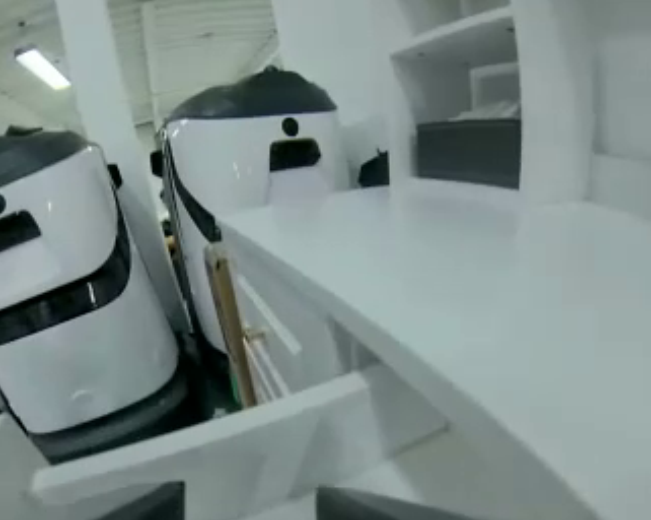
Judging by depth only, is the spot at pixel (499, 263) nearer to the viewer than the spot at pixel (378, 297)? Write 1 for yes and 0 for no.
0
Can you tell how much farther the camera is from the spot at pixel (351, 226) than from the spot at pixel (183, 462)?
206 millimetres
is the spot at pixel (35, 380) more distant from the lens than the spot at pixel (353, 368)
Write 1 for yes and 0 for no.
1
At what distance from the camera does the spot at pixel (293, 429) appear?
146 millimetres
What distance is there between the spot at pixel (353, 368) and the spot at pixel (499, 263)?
123 millimetres
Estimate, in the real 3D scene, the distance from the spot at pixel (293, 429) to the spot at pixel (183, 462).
62 millimetres
